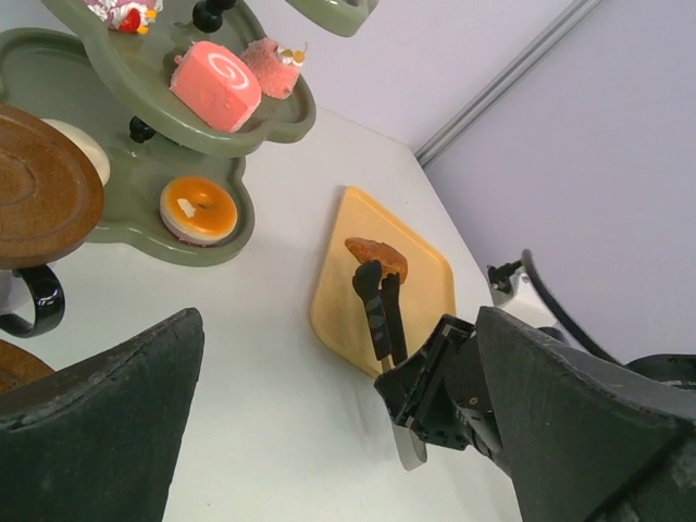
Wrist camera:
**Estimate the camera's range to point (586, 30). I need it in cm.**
82.7 centimeters.

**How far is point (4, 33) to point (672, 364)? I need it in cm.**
56.5 centimeters.

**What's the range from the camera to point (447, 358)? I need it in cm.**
36.0 centimeters.

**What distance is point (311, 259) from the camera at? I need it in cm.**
54.4 centimeters.

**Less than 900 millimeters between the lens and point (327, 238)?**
Yep.

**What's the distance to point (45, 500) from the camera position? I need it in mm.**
70 millimeters.

